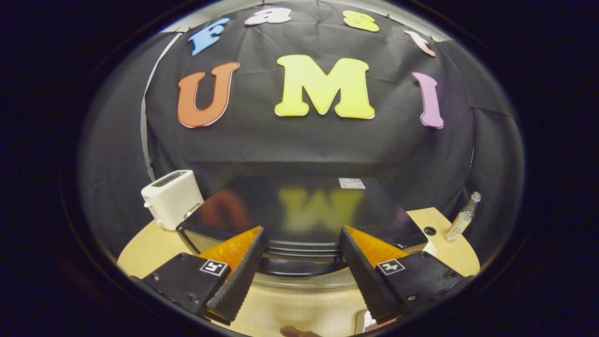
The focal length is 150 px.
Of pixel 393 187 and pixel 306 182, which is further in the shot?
pixel 393 187

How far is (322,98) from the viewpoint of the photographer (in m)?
0.447

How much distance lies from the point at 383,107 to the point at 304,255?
56.1cm

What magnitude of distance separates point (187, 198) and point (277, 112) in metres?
0.459

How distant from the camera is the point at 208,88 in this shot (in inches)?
16.16

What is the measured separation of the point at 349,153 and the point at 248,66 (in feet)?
1.768

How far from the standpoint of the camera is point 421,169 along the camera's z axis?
50.3 centimetres

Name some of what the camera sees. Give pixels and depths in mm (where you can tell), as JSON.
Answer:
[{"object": "light wooden table", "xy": [140, 255]}, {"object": "small clear bottle", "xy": [462, 218]}, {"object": "white toaster", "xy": [172, 197]}, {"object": "toaster oven", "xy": [299, 210], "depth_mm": 203}]

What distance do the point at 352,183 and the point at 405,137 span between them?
0.383 m

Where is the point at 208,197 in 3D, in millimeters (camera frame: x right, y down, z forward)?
(-411, 129, 547)

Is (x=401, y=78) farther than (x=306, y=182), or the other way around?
(x=401, y=78)

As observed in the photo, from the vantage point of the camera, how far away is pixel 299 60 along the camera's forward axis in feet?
1.317

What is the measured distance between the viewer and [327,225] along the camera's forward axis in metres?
0.172

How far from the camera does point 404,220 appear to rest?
166 millimetres

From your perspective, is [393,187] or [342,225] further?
[393,187]

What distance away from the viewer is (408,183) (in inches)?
20.76

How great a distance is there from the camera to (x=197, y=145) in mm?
484

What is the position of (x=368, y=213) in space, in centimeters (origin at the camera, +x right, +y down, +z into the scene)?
(9.3, 6.9, 19.3)
